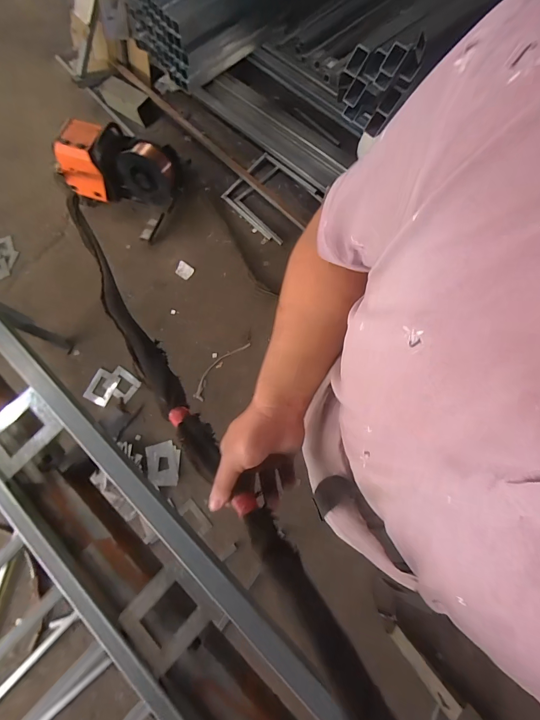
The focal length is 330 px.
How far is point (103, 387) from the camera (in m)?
1.506
